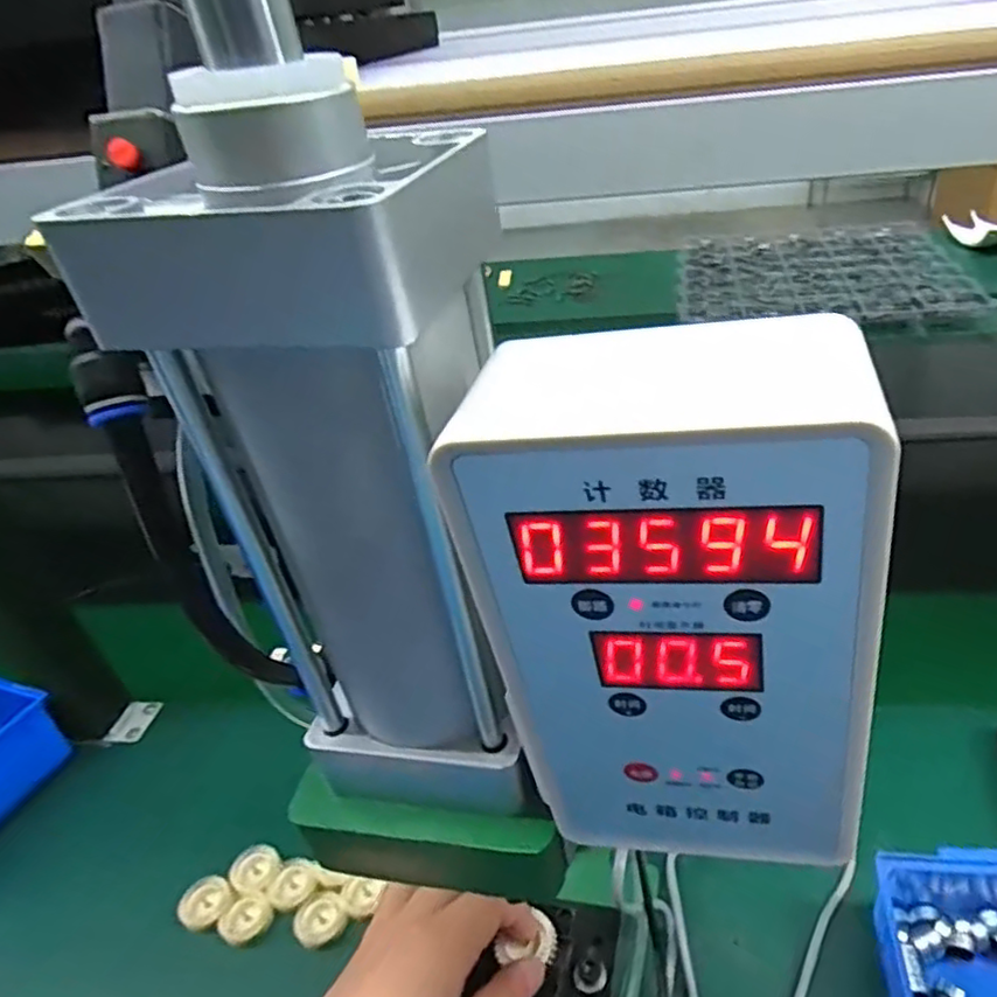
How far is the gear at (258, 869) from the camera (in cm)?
50.8
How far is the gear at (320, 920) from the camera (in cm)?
47.8
